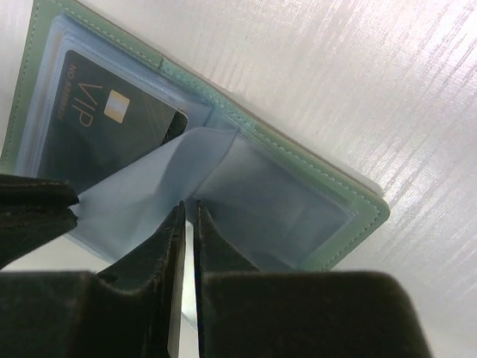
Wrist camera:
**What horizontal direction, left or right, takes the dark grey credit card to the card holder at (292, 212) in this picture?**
right

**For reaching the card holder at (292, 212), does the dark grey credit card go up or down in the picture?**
down

